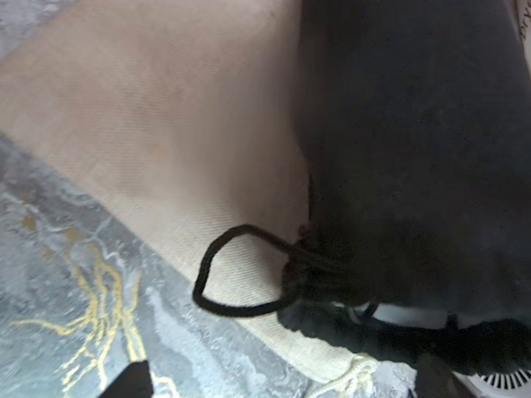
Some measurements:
Input: To grab the black pouch at [440, 230], do I steer left or right?
Output: Right
Input: How far to go forward till I'm level with the black pouch at [440, 230]?
Output: Approximately 2.6 cm
Input: In the image seen by the wrist camera, must the arm shift upward or downward to aim at the black pouch at [440, 230]?
Output: Up
